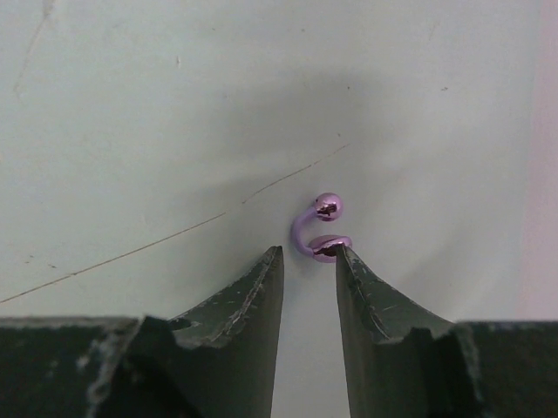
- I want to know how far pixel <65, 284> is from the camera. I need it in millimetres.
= 102
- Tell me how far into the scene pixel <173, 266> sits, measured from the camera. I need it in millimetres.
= 123
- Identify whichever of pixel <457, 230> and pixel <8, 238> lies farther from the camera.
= pixel <457, 230>
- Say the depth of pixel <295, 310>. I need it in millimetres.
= 166
